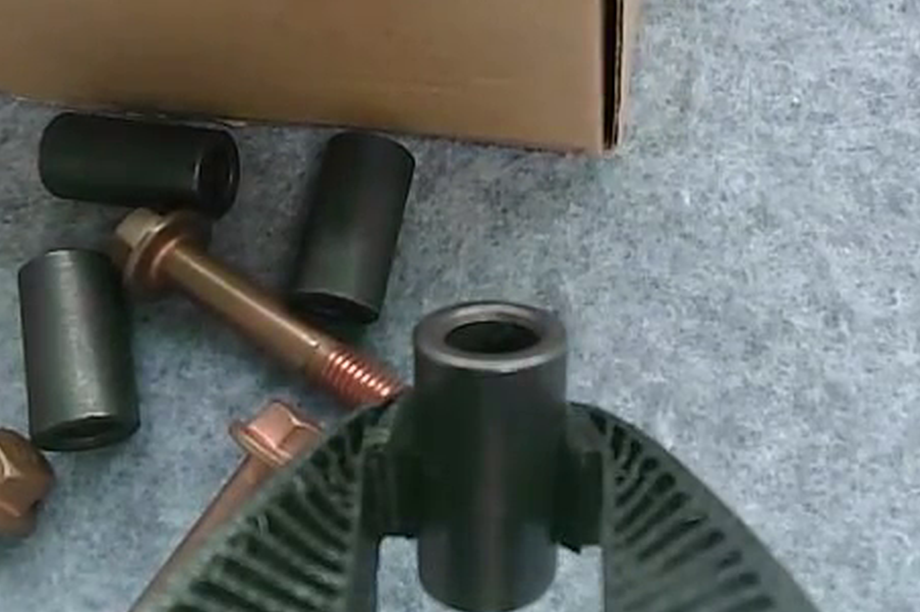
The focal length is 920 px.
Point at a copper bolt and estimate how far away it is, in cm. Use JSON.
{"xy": [159, 251], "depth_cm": 17.3}
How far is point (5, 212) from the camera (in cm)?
19.6
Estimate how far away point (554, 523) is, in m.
0.116
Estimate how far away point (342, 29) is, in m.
0.154
